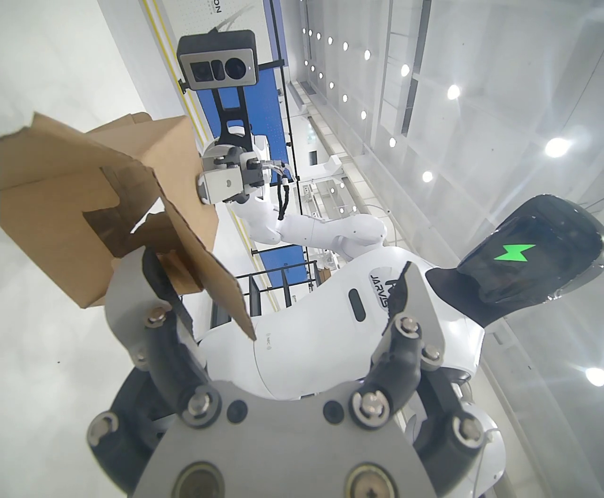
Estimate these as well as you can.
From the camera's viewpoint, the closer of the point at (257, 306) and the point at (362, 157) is the point at (257, 306).
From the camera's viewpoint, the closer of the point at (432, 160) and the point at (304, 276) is the point at (304, 276).
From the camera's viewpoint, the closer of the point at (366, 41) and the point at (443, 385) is the point at (443, 385).
